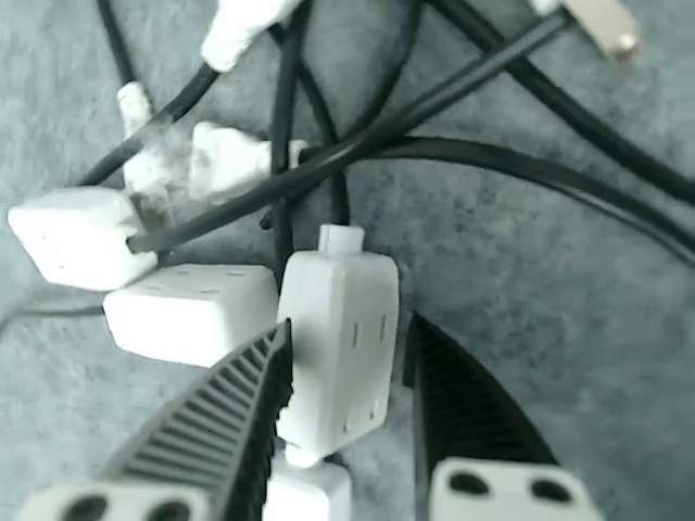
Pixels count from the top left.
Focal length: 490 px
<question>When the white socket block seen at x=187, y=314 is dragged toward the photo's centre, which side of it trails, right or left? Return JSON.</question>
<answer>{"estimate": "left"}</answer>
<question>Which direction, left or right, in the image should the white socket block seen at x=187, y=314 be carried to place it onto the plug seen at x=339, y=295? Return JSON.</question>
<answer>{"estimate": "right"}</answer>
